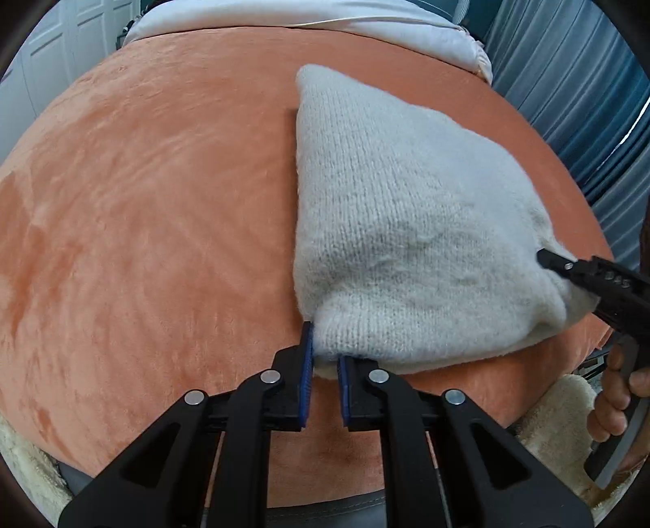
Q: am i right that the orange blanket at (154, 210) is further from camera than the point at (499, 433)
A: yes
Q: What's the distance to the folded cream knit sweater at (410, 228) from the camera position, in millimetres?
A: Roughly 110 millimetres from the viewpoint.
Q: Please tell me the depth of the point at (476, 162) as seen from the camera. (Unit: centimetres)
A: Roughly 17.3 centimetres.
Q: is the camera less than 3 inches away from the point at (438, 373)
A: no
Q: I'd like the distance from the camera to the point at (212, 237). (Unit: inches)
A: 5.9 inches or so.
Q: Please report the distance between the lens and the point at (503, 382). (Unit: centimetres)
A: About 15.3 centimetres.
